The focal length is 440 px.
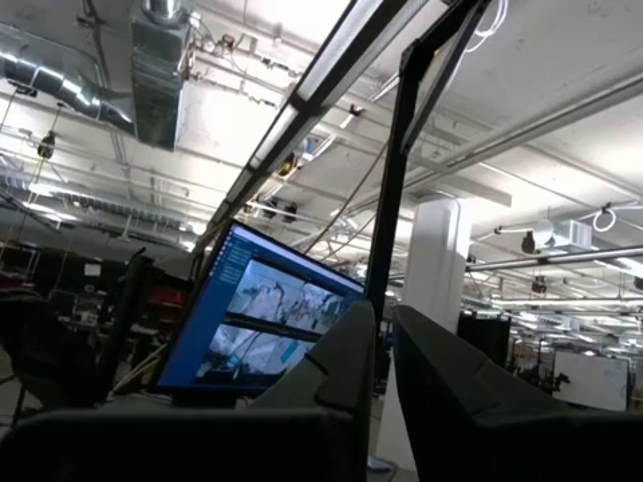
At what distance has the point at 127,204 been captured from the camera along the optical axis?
3968 mm

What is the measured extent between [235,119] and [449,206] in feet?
4.21

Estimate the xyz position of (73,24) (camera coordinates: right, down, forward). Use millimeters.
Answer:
(-1119, -976, 2008)

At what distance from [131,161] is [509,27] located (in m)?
2.96

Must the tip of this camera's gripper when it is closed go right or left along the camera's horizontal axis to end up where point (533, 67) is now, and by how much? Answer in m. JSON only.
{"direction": "right", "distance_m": 0.750}

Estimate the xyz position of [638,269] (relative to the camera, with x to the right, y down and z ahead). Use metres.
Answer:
(2.088, 0.190, 2.728)

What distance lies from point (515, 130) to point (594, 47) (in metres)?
0.44

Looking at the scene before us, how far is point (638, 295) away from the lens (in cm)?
352.4

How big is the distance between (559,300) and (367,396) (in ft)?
14.21

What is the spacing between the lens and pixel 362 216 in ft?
11.03

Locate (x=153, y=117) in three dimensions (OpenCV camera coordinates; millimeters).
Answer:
(-870, -642, 2295)

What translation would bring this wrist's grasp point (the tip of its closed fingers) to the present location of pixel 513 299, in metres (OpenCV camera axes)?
(1.806, 0.533, 3.898)

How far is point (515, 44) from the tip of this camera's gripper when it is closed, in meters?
1.65

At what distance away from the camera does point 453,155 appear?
2062mm

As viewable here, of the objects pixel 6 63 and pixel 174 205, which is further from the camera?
pixel 174 205

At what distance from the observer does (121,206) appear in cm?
394.9

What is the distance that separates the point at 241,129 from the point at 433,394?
2.63 m

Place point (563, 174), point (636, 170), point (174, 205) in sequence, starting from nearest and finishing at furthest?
point (636, 170)
point (563, 174)
point (174, 205)

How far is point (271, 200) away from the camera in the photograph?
3929 millimetres

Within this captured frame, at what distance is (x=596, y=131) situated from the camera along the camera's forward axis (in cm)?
179.1

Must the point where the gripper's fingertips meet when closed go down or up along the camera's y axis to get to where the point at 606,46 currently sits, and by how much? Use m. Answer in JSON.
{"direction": "up", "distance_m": 0.660}

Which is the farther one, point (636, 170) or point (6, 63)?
point (6, 63)

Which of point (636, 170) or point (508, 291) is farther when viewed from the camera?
point (508, 291)

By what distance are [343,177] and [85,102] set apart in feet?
5.07

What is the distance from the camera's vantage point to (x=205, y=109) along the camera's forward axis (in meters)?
2.44

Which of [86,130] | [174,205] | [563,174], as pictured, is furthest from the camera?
[174,205]

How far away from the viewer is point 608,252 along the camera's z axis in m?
2.64
